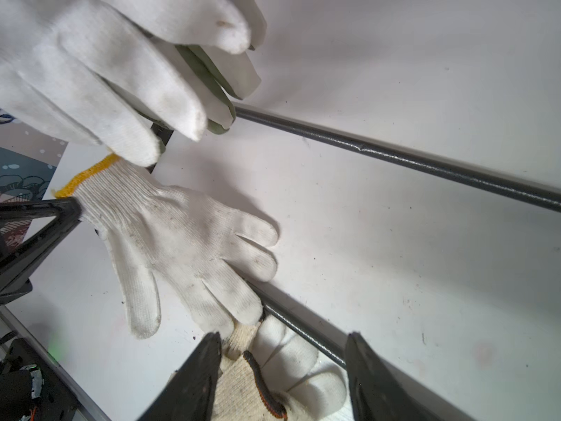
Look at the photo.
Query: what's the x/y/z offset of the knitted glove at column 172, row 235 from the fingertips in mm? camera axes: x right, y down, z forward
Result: (-107, -25, 137)
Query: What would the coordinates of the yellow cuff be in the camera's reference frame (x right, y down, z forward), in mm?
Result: (-179, -14, 198)
